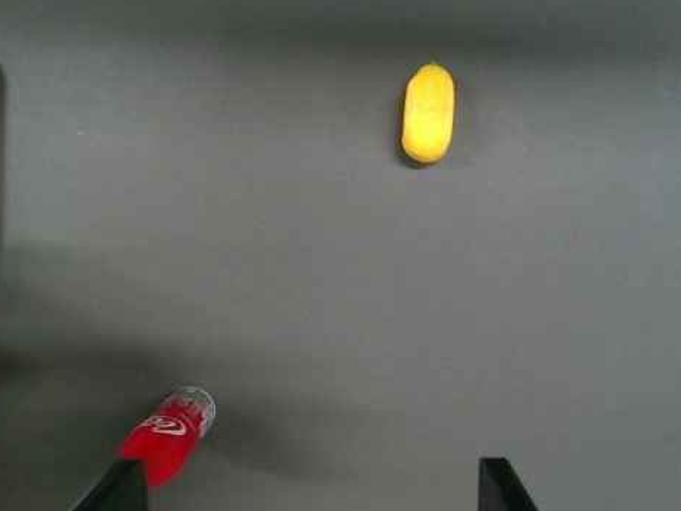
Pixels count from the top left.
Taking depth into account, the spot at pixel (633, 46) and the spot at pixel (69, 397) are 66.9 centimetres apart.
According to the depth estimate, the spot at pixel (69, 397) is 58.6 centimetres from the camera.
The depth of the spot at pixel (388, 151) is 55.8 centimetres.
